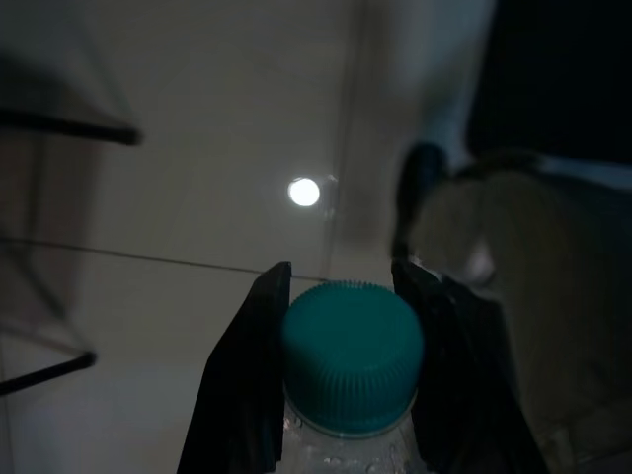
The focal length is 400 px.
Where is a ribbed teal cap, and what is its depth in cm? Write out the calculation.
Pixel: (352, 336)
Opposite edges: (352, 282), (352, 434)
Apparent span = 434 - 282 = 152 px
Physical span ≈ 2.7 cm
Depth = focal length · physical span / apparent span = 400 · 2.7 / 152 = 7.1 cm
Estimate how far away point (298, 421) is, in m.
0.078
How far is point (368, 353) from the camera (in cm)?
6.8
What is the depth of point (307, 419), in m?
0.072
